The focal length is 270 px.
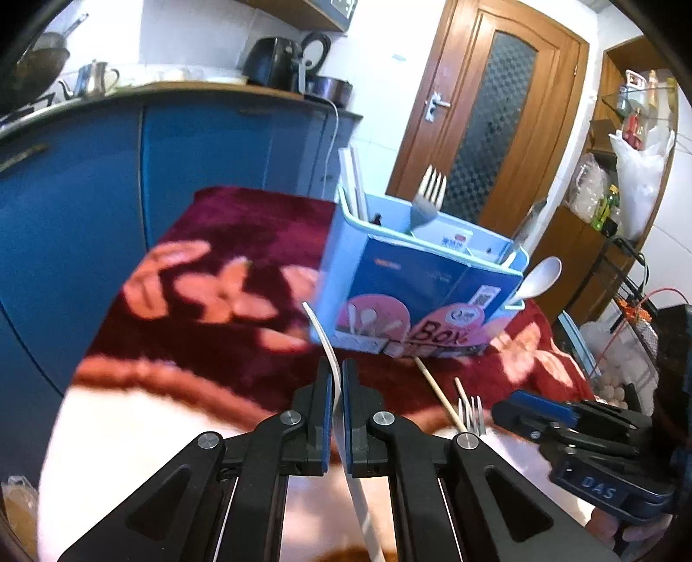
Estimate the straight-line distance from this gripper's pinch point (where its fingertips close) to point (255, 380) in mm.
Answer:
73

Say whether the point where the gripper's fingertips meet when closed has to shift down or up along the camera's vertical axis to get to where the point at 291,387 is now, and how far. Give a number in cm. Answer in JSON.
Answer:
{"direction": "down", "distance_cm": 2.8}

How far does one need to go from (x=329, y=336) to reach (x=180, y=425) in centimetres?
12.8

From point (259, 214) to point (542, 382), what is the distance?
0.433m

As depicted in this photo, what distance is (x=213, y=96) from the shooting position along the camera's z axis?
0.436m

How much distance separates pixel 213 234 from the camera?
294 mm

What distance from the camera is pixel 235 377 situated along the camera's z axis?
0.547 ft

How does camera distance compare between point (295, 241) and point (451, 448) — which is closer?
point (451, 448)

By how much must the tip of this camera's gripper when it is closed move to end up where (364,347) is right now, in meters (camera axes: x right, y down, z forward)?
(0.020, 0.007, 0.083)

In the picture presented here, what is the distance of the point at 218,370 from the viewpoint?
0.545 feet

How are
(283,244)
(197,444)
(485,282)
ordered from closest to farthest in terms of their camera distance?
(197,444) < (485,282) < (283,244)

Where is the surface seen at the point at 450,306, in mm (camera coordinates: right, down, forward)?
(76, 7, 175)

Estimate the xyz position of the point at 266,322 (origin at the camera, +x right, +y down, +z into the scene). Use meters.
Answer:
(-0.066, 0.024, 0.232)

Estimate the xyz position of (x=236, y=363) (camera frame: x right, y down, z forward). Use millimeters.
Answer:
(-73, 48, 176)

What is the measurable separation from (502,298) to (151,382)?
0.852ft

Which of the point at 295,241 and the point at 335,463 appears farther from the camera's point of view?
the point at 295,241

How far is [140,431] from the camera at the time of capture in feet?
0.374

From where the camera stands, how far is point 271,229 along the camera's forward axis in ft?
1.107

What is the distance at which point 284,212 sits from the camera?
15.18 inches

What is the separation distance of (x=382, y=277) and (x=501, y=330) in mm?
153

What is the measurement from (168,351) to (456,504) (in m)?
0.195

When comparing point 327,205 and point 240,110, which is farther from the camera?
point 240,110

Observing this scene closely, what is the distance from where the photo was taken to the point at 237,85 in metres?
0.469

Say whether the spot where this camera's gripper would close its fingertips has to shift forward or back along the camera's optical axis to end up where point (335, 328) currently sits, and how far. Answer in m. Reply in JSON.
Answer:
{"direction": "forward", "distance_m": 0.069}

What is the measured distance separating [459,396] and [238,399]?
0.567 ft

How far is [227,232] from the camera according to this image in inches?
12.01

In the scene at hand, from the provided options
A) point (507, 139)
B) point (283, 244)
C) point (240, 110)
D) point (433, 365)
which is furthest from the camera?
point (507, 139)
